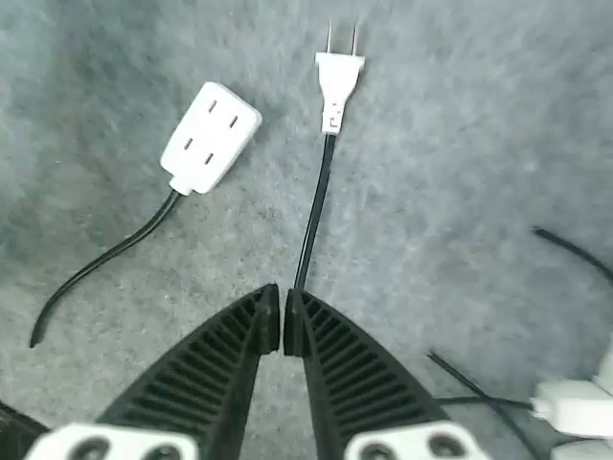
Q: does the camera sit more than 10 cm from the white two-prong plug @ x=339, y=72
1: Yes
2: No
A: 1
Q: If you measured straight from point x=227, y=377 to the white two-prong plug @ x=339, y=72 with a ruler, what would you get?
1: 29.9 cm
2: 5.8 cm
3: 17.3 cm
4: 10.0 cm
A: 3
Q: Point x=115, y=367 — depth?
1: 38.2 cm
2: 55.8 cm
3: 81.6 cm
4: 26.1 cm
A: 4
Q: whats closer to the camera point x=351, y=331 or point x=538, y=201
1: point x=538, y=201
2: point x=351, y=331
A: 2
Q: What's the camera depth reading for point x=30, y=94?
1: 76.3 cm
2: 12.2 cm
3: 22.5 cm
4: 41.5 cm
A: 3
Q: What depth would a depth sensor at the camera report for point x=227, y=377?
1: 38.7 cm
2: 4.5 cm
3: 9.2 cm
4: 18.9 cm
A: 3
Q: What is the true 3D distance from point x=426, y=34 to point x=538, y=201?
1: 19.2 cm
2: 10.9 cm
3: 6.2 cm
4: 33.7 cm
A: 2
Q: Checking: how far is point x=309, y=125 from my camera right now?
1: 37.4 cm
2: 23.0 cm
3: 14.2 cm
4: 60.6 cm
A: 2
